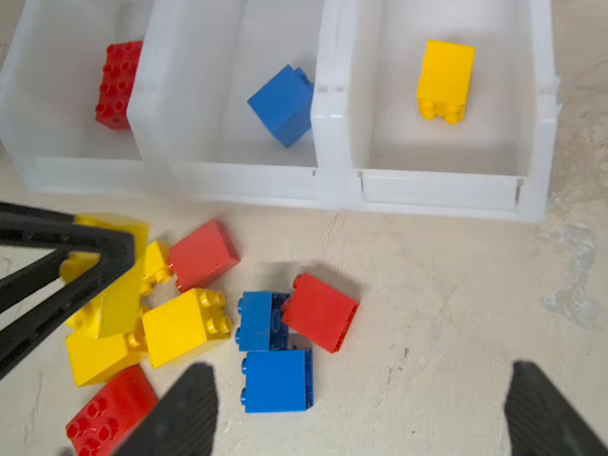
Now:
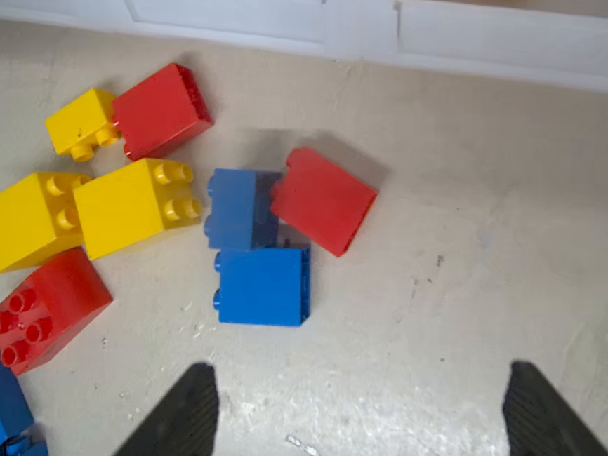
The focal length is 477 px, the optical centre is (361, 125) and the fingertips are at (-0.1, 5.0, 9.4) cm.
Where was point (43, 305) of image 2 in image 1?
[112, 410]
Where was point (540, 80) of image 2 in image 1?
[455, 215]
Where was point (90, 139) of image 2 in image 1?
[151, 278]
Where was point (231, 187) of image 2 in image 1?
[254, 305]
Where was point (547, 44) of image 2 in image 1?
[454, 193]
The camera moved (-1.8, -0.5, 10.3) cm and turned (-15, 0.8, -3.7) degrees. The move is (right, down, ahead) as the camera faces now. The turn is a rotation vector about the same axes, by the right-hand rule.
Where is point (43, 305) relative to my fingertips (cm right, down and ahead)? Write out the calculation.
In image 1: (112, 410)
Lens distortion: small
Without the rotation = (112, 410) rotated by (15, -0.8, 3.7) degrees = (118, 247)
Parallax in x = 118 - 43 = 75 px
Pixels from centre = 118 - 361 = -243 px
Depth = (focal length × move right - pixels from centre × move ahead) / parallax = (477 × (-1.8) - (-243) × 10.3) / 75 = (-858.6 - (-2502.9)) / 75 = 1644.3 / 75 = 21.9 cm
Right of the camera ≈ -14.7 cm
Down from the camera ≈ 7.8 cm
Offset = (right, down, depth) - fingertips = (-14.7, 7.8, 21.9) - (-0.1, 5.0, 9.4) = (-14.6, 2.8, 12.5) cm
Between the fingers? no
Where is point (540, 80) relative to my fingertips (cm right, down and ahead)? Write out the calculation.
In image 1: (455, 215)
Lens distortion: small
Without the rotation = (455, 215) rotated by (15, -0.8, 3.7) degrees = (445, 95)
Parallax in x = 445 - 540 = -95 px
Pixels from centre = 445 - 361 = 84 px
Depth = (focal length × move right - pixels from centre × move ahead) / parallax = (477 × (-1.8) - 84 × 10.3) / (-95) = (-858.6 - 865.2) / (-95) = -1723.8 / (-95) = 18.1 cm
Right of the camera = (x - centre x) × depth / focal length = (540 - 361) × 18.1 / 477 = 6.8 cm
Down from the camera = (y - centre y) × depth / focal length = (80 - 125) × 18.1 / 477 = -1.7 cm
Offset = (right, down, depth) - fingertips = (6.8, -1.7, 18.1) - (-0.1, 5.0, 9.4) = (6.9, -6.7, 8.7) cm
Between the fingers? no
